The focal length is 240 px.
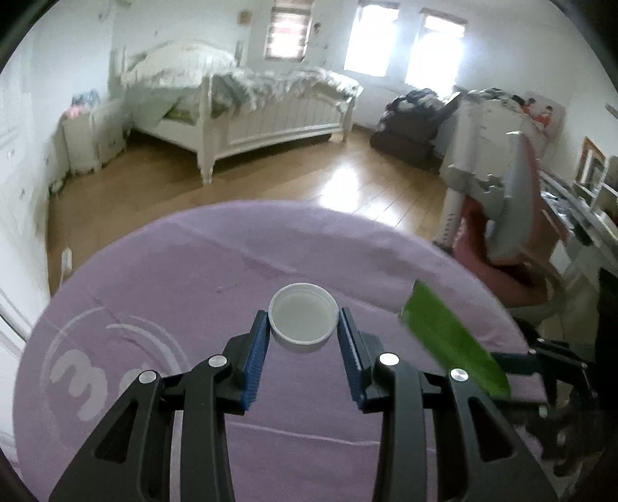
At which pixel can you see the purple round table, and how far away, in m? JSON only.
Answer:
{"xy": [174, 278], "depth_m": 0.202}

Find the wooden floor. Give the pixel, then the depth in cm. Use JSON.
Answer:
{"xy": [347, 181], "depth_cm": 179.2}

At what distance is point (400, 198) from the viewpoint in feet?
5.756

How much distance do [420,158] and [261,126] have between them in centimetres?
187.0

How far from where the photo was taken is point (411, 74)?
7.631 feet

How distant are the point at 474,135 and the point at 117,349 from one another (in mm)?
911

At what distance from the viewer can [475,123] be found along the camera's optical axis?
0.507 meters

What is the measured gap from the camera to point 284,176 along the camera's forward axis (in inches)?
65.99

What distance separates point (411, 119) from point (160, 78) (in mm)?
3001

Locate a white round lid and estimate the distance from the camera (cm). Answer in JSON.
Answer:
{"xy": [303, 317], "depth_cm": 11.0}

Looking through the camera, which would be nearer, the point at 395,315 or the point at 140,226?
the point at 395,315

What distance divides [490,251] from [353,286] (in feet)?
1.975

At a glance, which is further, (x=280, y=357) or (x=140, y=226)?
(x=140, y=226)

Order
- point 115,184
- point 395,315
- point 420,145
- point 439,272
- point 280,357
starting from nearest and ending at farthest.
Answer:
point 280,357
point 395,315
point 439,272
point 115,184
point 420,145

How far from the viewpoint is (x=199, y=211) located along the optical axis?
272 millimetres

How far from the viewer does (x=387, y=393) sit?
2.53 inches

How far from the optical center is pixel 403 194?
1820 millimetres

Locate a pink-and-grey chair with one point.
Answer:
(509, 216)

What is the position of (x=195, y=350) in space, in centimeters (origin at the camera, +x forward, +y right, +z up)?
(16.1, -8.4, -7.1)

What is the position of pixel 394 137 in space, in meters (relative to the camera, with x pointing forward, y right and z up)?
(2.429, 1.076, 1.431)

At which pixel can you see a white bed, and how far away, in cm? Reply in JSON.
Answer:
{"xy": [249, 116], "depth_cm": 138.9}

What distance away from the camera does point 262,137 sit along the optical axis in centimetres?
162.8
